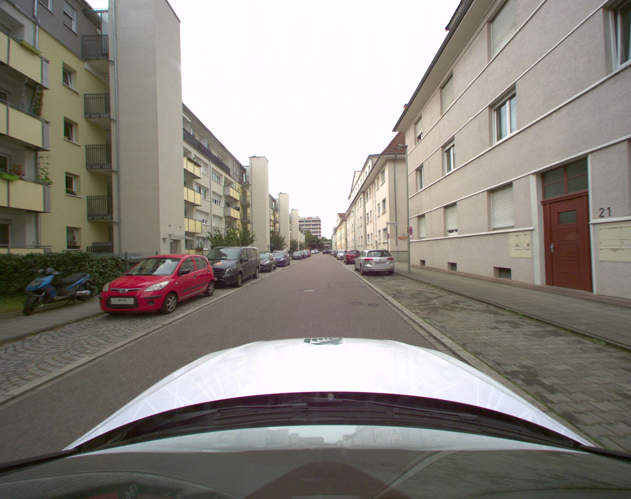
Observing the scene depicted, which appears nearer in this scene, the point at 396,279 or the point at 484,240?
the point at 484,240

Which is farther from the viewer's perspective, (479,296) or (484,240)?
(484,240)

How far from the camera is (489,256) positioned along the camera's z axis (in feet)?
28.7

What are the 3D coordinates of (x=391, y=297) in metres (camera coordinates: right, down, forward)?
(2.13, 1.45, 7.04)

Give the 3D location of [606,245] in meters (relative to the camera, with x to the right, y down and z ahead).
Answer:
(6.24, -0.06, 5.14)

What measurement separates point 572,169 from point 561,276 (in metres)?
3.16

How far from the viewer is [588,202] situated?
5.46 metres

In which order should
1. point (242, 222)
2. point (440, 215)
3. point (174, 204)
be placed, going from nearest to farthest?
point (440, 215) → point (174, 204) → point (242, 222)

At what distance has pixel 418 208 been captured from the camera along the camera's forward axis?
15.2m

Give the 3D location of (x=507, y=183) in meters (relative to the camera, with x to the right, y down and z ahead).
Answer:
(6.30, -2.15, 7.91)

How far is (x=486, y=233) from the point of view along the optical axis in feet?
29.1

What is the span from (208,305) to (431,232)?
11.8m

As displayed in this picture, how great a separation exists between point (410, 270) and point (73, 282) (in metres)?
14.4

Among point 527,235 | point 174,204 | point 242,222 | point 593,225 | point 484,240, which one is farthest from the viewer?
point 242,222

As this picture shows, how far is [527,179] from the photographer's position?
7022 millimetres

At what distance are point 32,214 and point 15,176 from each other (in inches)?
82.2

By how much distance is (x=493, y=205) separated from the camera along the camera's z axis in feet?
28.5

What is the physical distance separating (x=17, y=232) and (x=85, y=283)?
6908mm

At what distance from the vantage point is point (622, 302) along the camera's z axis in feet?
15.9

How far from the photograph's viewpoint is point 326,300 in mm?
6843

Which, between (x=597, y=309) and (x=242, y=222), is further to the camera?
(x=242, y=222)

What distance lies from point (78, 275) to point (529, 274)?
13.5 metres

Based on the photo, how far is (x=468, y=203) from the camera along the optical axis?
994cm
